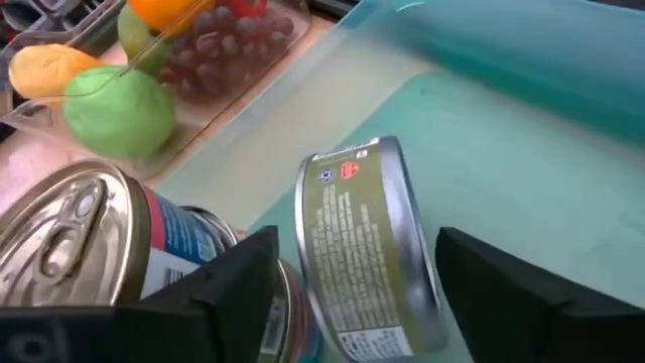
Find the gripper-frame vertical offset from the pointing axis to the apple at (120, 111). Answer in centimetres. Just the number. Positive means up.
2.1
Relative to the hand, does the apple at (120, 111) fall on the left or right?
left
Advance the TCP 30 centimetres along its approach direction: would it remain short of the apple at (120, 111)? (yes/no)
no
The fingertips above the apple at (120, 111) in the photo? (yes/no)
no
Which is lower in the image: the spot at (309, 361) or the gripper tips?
the spot at (309, 361)
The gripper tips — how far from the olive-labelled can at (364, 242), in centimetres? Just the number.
1.4
